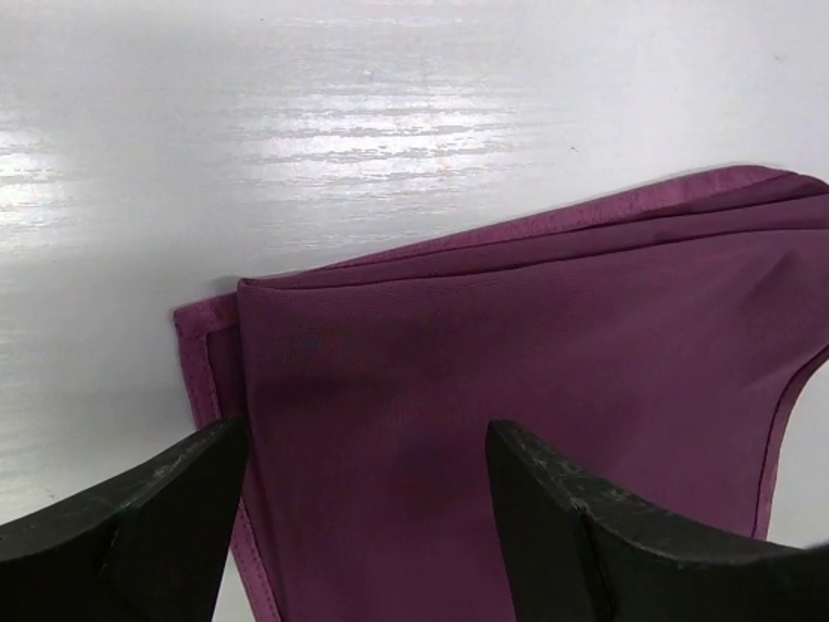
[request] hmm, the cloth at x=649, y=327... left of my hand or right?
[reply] Right, that's it.
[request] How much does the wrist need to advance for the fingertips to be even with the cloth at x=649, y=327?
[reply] 70 mm more.
